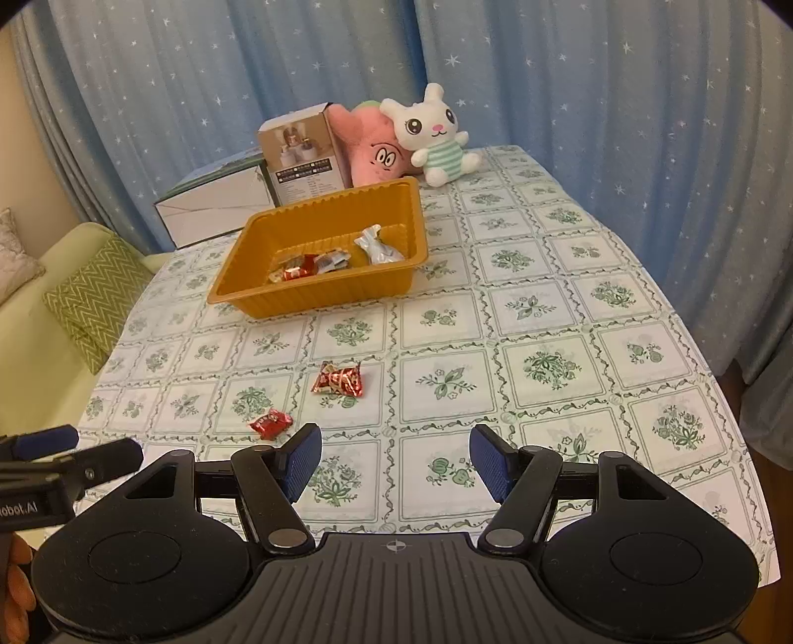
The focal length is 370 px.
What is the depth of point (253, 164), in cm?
59.5
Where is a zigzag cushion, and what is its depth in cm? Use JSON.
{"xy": [92, 305], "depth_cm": 97.7}
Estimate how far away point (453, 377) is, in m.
0.339
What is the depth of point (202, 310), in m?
0.513
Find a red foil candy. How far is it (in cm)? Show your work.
Position in the image: (345, 381)
Endpoints: (318, 375), (361, 380)
Size in pixels = √((361 − 318)² + (380 − 375)²) = 43 px
True size ≈ 4.3 cm
Depth = focal length × true size / size in pixels = 370 × 4.3 / 43 = 37.0 cm
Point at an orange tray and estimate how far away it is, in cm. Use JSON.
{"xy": [320, 224], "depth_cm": 54.2}
